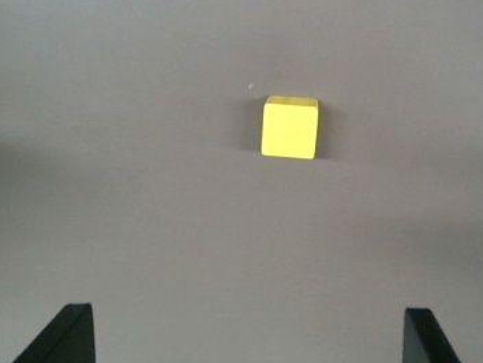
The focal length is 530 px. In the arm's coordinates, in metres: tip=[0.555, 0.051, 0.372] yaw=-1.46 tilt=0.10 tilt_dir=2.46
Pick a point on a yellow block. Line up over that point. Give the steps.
Yellow block: pixel (289, 133)
Spot straight below the gripper: (298, 128)
Error right in the image ~ -0.009 m
Error up in the image ~ -0.004 m
Image right, in the arm's axes = (cos(yaw), sin(yaw)) = (cos(-1.46), sin(-1.46)) = (0.111, -0.994)
Image up, in the arm's axes = (-sin(yaw), cos(yaw)) = (0.994, 0.111)
Move = error right * image right + error up * image up = -0.009 * (0.111, -0.994) + (-0.004) * (0.994, 0.111) = (-0.005, 0.009) m
Target = tip + move = (0.555, 0.051) + (-0.005, 0.009) = (0.550, 0.060) m
Distance to move = sqrt((-0.005)**2 + 0.009**2) = 0.010 m
Already lined up (within 0.02 m)? 0.010 < 0.02, so yes
